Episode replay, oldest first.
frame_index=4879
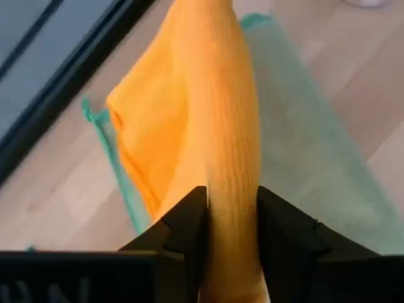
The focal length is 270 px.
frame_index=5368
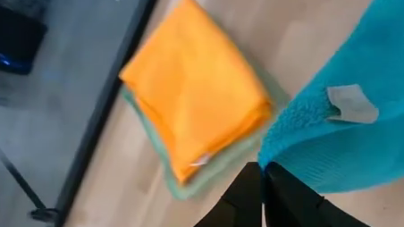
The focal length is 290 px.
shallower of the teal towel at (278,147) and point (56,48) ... the teal towel at (278,147)
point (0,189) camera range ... 265.1 cm
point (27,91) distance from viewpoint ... 268.4 cm
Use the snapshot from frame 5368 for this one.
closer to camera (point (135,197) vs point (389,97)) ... point (389,97)
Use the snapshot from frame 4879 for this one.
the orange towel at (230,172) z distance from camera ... 9.4 cm
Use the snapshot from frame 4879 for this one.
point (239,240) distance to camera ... 8.7 cm
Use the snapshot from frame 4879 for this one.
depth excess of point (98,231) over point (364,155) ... 4.8 cm
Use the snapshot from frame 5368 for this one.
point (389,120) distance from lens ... 12.9 cm
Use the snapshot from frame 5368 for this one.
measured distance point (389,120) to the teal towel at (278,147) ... 6.6 cm
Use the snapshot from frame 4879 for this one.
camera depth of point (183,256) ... 5.8 cm
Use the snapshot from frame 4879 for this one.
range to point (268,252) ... 8.4 cm
